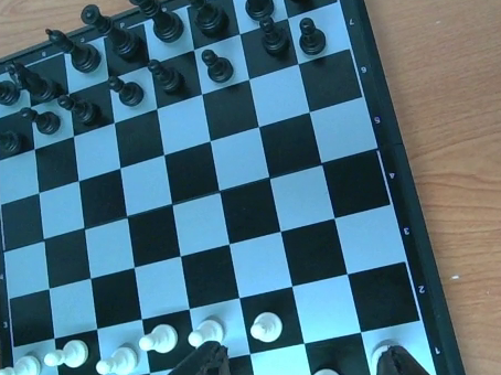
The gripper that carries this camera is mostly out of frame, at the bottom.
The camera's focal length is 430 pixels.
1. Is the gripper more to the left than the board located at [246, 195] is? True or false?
false
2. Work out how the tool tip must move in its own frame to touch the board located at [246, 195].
3.6 centimetres left / 3.5 centimetres down / 16.0 centimetres forward
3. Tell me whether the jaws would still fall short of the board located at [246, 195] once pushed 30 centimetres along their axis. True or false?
false
